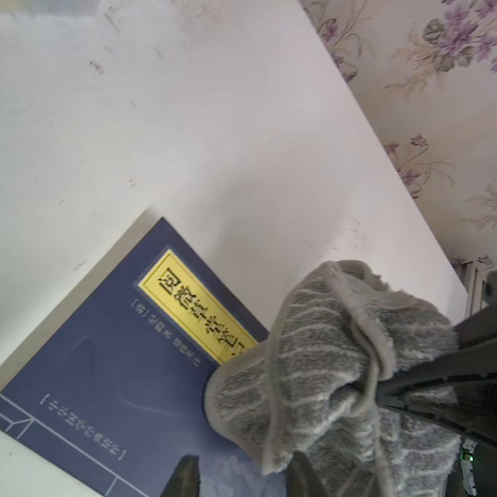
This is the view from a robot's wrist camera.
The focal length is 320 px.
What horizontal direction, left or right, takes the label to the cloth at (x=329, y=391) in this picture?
Right.
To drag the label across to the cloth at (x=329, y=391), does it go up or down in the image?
Down.
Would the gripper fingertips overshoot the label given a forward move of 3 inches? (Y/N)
N.
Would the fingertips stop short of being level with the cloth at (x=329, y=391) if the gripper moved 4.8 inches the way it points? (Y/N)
N.
